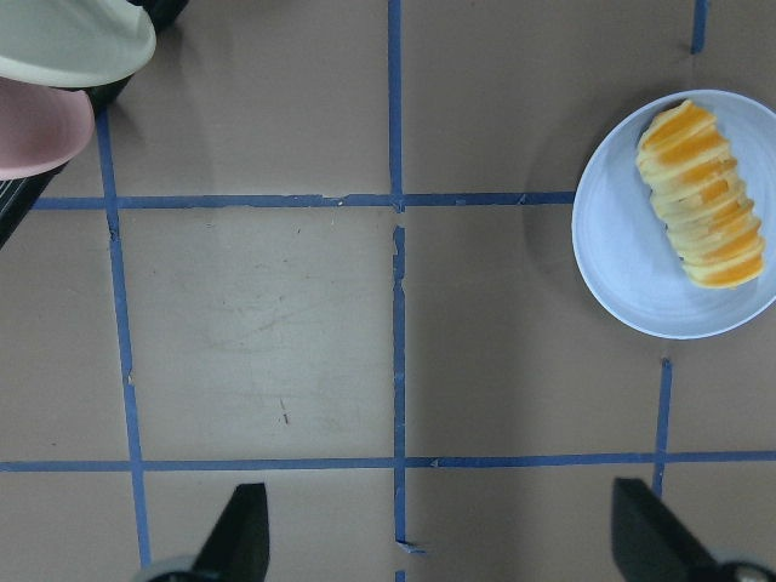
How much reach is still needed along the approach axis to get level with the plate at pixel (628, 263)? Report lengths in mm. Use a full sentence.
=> The approach depth from the fingertips to the plate at pixel (628, 263) is about 330 millimeters.
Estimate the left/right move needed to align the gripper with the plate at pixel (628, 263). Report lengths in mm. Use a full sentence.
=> To be in line with the plate at pixel (628, 263), the fingertips should slide 188 millimeters to the right.
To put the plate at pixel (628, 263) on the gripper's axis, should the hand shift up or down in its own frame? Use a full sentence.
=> In the gripper frame, the vertical direction toward the plate at pixel (628, 263) is up.
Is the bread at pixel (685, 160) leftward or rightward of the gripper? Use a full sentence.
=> To bring the tool in line with the bread at pixel (685, 160), nudge it right.
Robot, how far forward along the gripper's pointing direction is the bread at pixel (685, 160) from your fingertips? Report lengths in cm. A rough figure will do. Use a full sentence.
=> The along-axis distance from the fingertips to the bread at pixel (685, 160) works out to 28 centimeters.
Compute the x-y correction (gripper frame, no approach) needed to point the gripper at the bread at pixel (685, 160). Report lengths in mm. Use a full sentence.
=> The sideways and vertical offset from the gripper's axis to the bread at pixel (685, 160) is 209 millimeters to the right and 127 millimeters up.
